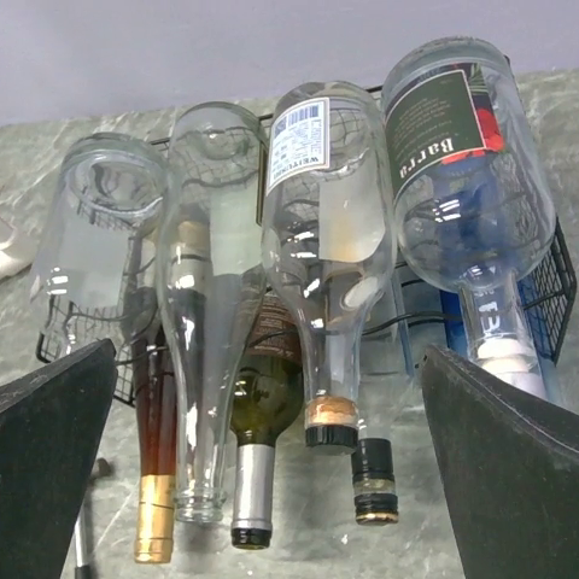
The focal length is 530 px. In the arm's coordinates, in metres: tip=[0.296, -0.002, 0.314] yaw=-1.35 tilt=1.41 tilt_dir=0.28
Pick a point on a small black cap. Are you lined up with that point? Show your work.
Small black cap: at (374, 471)
Where the gripper would land if lowered vertically: (386, 491)
Offset right in the image ~ -0.007 m
Offset up in the image ~ 0.013 m
Image right, in the arm's axes = (cos(yaw), sin(yaw)) = (cos(-1.35), sin(-1.35)) = (0.219, -0.976)
Image up, in the arm's axes = (-sin(yaw), cos(yaw)) = (0.976, 0.219)
Move = offset right * image right + offset up * image up = -0.007 * (0.219, -0.976) + 0.013 * (0.976, 0.219) = (0.011, 0.010) m
Goal = tip + move = (0.296, -0.002) + (0.011, 0.010) = (0.307, 0.008) m
Distance to move = sqrt(0.011**2 + 0.010**2) = 0.015 m
Lined up (within 0.02 m)? 0.015 < 0.02, so yes
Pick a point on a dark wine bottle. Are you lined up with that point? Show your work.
Dark wine bottle: at (153, 458)
Where the gripper would land if lowered vertically: (386, 491)
Offset right in the image ~ -0.187 m
Offset up in the image ~ 0.035 m
Image right, in the arm's axes = (cos(yaw), sin(yaw)) = (cos(-1.35), sin(-1.35)) = (0.219, -0.976)
Image up, in the arm's axes = (-sin(yaw), cos(yaw)) = (0.976, 0.219)
Move = offset right * image right + offset up * image up = -0.187 * (0.219, -0.976) + 0.035 * (0.976, 0.219) = (-0.007, 0.190) m
Goal = tip + move = (0.296, -0.002) + (-0.007, 0.190) = (0.289, 0.188) m
Distance to move = sqrt((-0.007)**2 + 0.190**2) = 0.190 m
Lined up (within 0.02 m)? 0.190 >= 0.02, so no
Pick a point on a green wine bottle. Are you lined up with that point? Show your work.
Green wine bottle: at (259, 404)
Where the gripper would land if lowered vertically: (386, 491)
Offset right in the image ~ -0.091 m
Offset up in the image ~ 0.066 m
Image right, in the arm's axes = (cos(yaw), sin(yaw)) = (cos(-1.35), sin(-1.35)) = (0.219, -0.976)
Image up, in the arm's axes = (-sin(yaw), cos(yaw)) = (0.976, 0.219)
Move = offset right * image right + offset up * image up = -0.091 * (0.219, -0.976) + 0.066 * (0.976, 0.219) = (0.044, 0.103) m
Goal = tip + move = (0.296, -0.002) + (0.044, 0.103) = (0.340, 0.101) m
Distance to move = sqrt(0.044**2 + 0.103**2) = 0.112 m
Lined up (within 0.02 m)? 0.112 >= 0.02, so no
